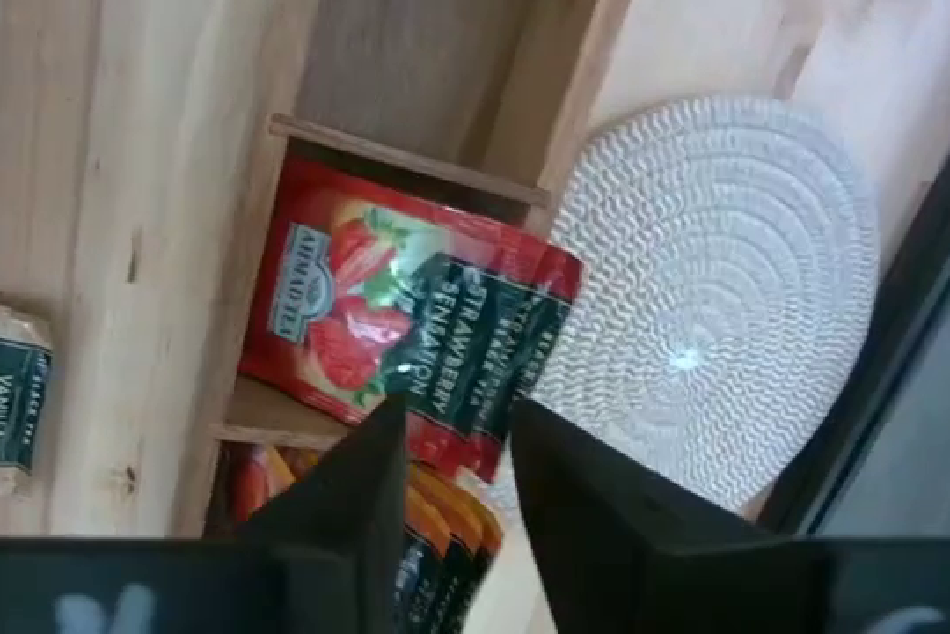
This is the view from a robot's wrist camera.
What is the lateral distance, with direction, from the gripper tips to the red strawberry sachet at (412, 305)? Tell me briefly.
Maybe 0.9 centimeters left.
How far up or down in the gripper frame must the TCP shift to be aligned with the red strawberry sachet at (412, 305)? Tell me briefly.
Go 0.8 centimeters up.
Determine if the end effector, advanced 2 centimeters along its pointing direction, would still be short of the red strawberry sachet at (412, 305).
Yes
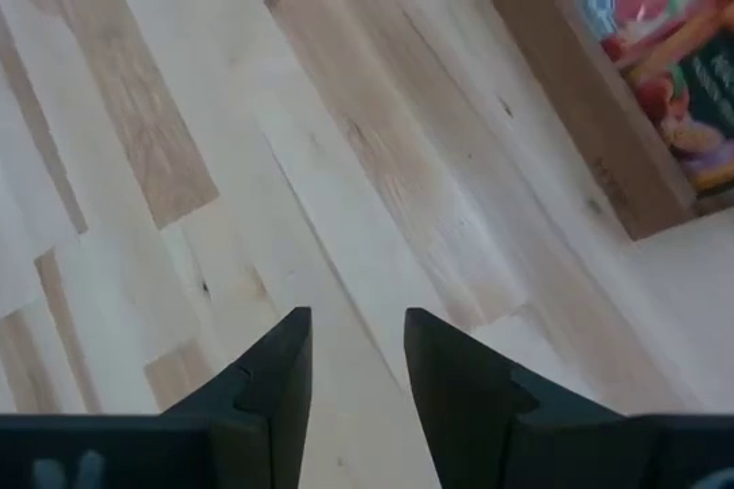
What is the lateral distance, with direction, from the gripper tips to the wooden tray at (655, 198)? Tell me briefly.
Maybe 15.8 centimeters right.
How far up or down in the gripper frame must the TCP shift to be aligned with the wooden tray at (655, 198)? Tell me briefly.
Go 0.2 centimeters up.
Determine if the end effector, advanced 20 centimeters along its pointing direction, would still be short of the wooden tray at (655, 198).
No
